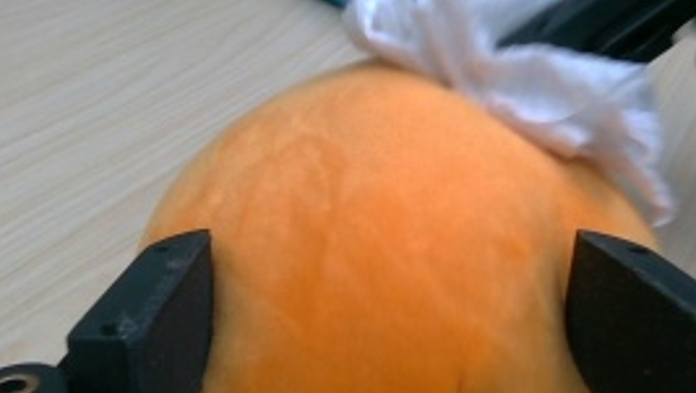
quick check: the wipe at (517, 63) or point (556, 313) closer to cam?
point (556, 313)
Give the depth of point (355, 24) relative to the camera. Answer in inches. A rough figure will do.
5
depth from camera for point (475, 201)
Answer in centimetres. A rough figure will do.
9
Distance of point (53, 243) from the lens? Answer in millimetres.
217
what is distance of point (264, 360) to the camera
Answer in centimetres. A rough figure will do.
9
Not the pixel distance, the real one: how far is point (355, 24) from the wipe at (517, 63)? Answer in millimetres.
34
